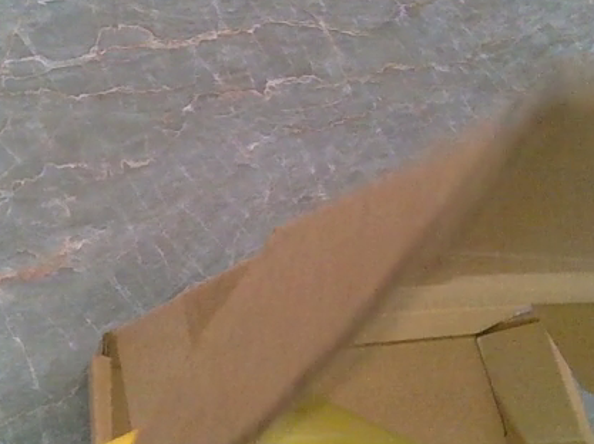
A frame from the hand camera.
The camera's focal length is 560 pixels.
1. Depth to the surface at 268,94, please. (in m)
~0.306 m
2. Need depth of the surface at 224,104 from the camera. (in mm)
~292 mm
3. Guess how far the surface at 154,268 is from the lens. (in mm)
~245 mm
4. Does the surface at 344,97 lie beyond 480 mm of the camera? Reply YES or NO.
NO
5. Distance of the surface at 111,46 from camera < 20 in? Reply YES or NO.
YES
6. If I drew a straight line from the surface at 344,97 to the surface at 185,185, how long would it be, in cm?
~11.6 cm
